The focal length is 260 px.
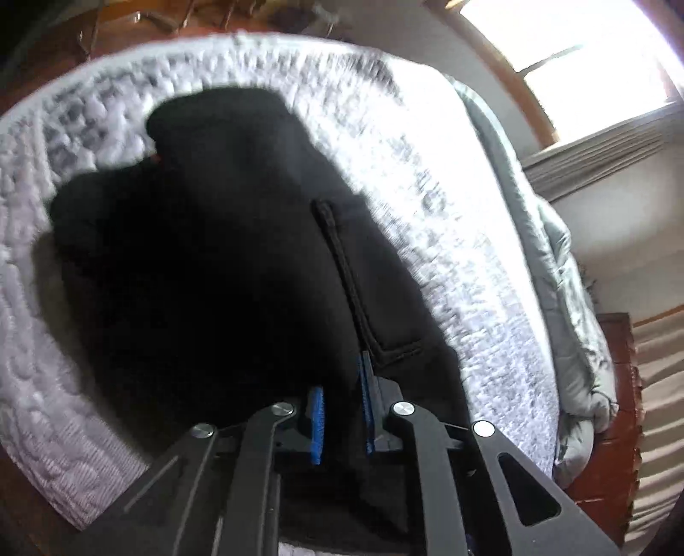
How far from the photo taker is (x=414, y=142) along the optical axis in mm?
408

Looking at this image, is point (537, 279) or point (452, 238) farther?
point (537, 279)

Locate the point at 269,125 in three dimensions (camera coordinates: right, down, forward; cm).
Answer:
(-4.0, -9.3, 12.3)

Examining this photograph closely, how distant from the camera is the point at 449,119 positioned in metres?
0.744

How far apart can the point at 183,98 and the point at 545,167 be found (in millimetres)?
2015

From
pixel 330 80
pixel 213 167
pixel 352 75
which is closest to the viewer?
pixel 213 167

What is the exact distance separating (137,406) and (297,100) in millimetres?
309

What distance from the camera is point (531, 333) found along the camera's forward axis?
647mm

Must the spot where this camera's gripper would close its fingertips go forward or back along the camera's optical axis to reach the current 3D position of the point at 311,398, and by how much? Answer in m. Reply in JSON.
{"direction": "back", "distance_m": 0.045}

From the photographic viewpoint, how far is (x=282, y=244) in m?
0.117

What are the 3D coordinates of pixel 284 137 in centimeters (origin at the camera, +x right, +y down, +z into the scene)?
(-3.2, -8.7, 12.9)

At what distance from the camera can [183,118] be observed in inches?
3.85

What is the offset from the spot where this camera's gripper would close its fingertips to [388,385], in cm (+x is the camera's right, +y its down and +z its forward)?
(1.8, 0.1, -3.7)

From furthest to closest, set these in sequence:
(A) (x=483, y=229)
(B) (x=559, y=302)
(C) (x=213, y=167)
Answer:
1. (B) (x=559, y=302)
2. (A) (x=483, y=229)
3. (C) (x=213, y=167)

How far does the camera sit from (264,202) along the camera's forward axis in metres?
0.116

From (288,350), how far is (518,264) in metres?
0.925

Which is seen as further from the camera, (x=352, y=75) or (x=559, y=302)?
(x=559, y=302)

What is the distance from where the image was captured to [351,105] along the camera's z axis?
306mm

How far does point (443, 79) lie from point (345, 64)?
1052 millimetres

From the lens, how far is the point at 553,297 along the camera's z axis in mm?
804

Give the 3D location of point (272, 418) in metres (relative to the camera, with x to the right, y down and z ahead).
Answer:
(-0.021, 0.038, 0.071)

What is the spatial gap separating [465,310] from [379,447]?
0.315 meters

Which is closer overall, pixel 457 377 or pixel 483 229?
pixel 457 377

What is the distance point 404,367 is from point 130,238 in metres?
0.170

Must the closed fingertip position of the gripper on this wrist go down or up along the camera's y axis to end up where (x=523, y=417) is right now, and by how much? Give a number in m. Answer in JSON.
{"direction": "down", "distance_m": 0.252}

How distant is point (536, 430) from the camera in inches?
19.69

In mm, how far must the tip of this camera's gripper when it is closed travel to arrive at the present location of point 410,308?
53
